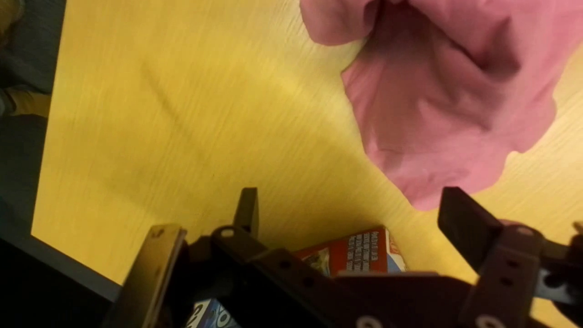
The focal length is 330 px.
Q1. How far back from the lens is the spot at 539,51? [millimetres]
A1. It's roughly 167 mm from the lens.

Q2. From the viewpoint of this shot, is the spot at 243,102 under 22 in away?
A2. Yes

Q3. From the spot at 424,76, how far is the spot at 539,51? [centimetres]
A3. Around 6.0 cm.

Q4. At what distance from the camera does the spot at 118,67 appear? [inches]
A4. I'd say 12.5 in.

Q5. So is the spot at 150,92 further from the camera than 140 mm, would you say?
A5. Yes

